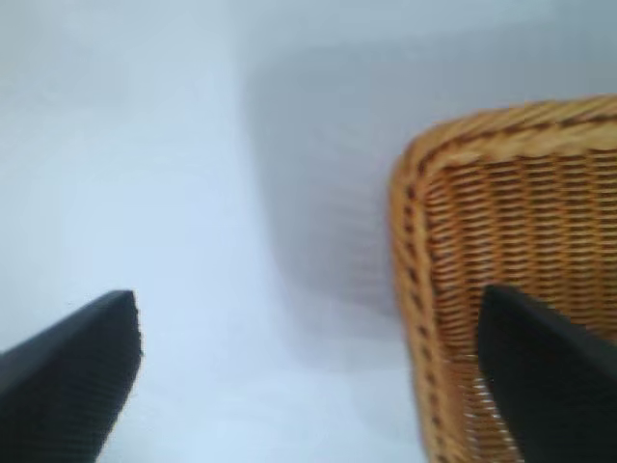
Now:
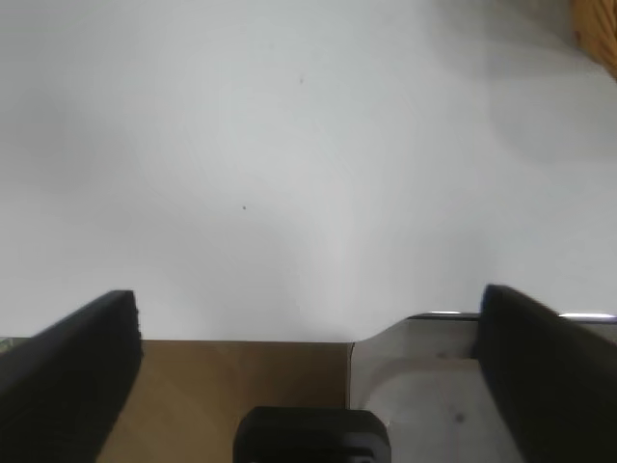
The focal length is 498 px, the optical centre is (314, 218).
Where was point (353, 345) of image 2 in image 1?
out of view
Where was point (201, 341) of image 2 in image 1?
out of view
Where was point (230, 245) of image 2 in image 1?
out of view
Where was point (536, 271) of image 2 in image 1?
out of view
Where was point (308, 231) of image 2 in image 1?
out of view
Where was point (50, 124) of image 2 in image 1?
out of view
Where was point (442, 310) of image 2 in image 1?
out of view
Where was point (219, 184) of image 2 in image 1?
out of view
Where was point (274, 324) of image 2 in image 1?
out of view
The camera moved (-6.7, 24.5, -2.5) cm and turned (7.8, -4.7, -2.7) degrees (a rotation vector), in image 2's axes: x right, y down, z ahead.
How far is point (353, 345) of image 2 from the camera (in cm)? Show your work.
Same point in image 1: out of view, so can't triangulate
Estimated depth ~ 34.7 cm
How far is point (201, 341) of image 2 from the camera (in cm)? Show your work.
Same point in image 1: out of view, so can't triangulate
Estimated depth ~ 34.7 cm
